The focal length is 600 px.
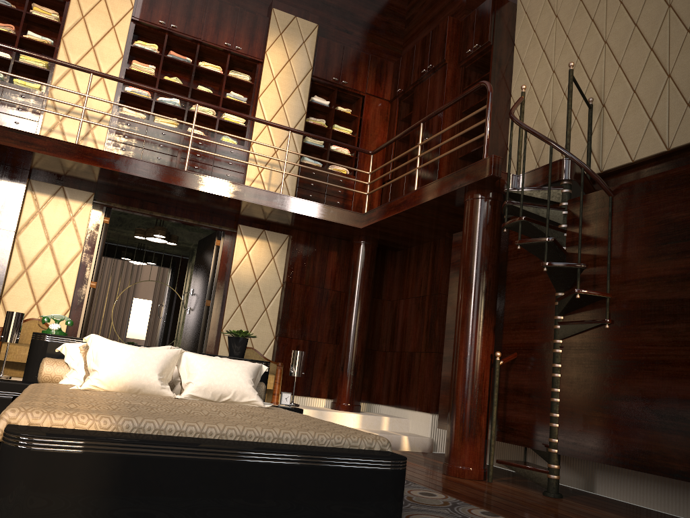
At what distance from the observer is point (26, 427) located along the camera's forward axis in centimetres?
189

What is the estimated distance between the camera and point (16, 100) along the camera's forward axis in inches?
232

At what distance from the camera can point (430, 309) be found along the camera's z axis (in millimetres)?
6338

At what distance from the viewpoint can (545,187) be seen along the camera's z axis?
14.6 feet

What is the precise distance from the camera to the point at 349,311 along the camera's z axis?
6.59m

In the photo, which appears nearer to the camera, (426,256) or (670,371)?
(670,371)

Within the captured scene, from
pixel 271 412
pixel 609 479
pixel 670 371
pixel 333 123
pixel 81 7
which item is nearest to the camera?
pixel 271 412

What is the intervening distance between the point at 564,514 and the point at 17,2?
6.92 meters

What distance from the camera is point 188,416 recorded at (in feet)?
7.75

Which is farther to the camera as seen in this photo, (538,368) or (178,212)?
(178,212)

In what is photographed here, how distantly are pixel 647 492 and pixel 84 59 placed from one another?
631 centimetres

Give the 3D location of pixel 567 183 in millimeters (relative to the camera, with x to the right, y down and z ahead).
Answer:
(1635, -552, 4388)

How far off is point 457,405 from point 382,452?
2.22 metres

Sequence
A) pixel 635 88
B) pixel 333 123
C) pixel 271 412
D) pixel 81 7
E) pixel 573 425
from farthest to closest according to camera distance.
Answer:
pixel 333 123, pixel 81 7, pixel 635 88, pixel 573 425, pixel 271 412

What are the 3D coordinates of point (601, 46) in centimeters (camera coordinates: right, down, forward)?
(220, -182, 513)

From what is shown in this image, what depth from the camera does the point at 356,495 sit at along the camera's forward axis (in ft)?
6.98

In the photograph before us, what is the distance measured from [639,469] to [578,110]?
10.2 ft

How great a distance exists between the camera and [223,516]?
1.93m

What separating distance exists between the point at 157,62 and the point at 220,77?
710 mm

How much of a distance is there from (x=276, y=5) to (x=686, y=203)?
17.8 ft

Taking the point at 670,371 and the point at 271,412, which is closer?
the point at 271,412

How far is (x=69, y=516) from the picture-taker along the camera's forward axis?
1745 millimetres

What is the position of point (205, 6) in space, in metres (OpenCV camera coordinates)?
(-1.60, -2.90, 6.86)
